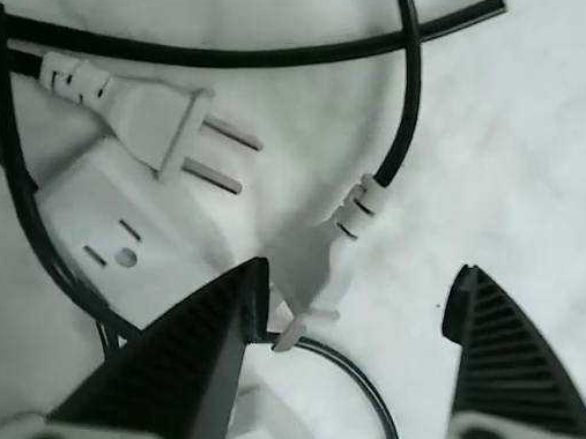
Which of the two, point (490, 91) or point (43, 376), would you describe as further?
point (43, 376)

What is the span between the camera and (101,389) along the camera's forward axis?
0.294 ft

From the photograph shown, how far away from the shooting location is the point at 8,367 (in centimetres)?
17.0

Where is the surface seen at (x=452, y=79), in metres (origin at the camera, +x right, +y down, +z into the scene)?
(0.039, -0.034, 0.125)

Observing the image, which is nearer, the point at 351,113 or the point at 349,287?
the point at 351,113

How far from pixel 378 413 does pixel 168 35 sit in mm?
130

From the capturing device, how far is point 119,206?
4.74 inches

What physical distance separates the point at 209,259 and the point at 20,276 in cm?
6.2

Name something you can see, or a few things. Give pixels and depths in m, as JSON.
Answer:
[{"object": "small white plug", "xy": [317, 258], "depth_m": 0.144}, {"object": "white outlet socket", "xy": [115, 228], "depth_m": 0.122}, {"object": "two-prong plug", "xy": [149, 119], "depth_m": 0.119}]

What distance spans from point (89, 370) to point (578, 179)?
155 mm

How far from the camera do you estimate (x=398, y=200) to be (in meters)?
0.14

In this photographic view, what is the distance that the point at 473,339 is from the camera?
96 millimetres

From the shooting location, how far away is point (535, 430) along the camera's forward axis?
2.97 inches

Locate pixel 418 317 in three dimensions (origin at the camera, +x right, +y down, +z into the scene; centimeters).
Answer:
(3.8, 2.9, 15.7)

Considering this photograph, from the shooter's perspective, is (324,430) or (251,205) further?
(324,430)

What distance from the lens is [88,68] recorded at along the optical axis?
0.12 meters

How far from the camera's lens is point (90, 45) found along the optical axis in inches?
4.63

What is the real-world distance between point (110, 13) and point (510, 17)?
0.301 ft
